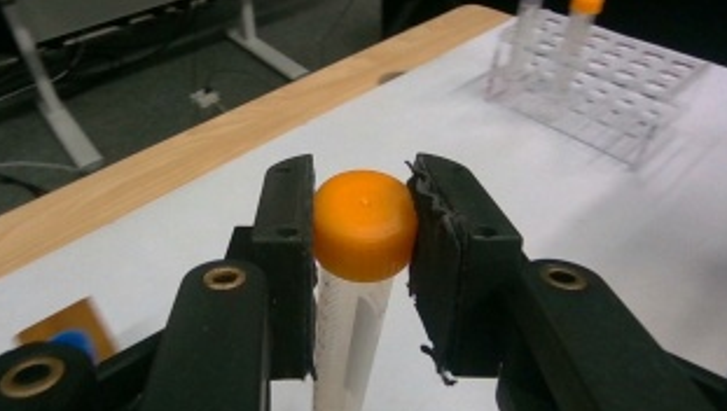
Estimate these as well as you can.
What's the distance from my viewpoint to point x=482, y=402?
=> about 29.8 centimeters
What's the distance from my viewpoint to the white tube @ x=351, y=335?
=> about 12.6 centimeters
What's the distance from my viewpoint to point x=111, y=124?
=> about 152.7 centimeters
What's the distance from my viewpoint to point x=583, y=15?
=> about 42.2 centimeters
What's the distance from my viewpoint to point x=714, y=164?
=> about 45.7 centimeters
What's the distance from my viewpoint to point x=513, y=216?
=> about 40.7 centimeters
